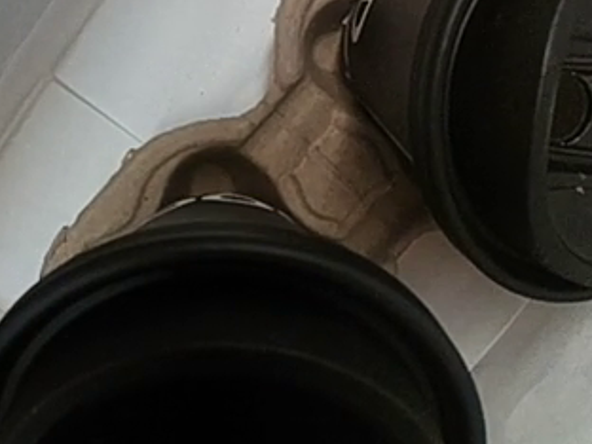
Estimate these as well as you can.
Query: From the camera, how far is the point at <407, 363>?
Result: Around 9.2 centimetres
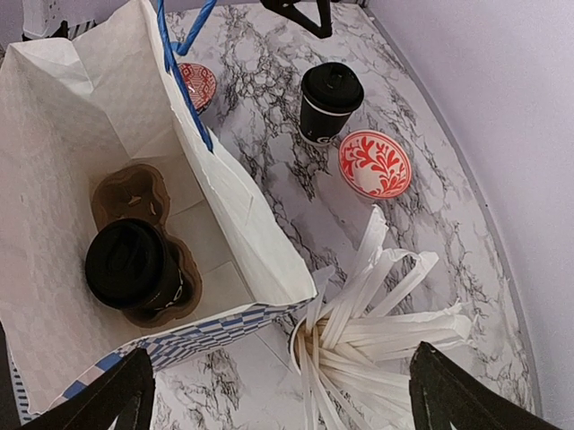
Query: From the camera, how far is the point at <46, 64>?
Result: Around 19.2 centimetres
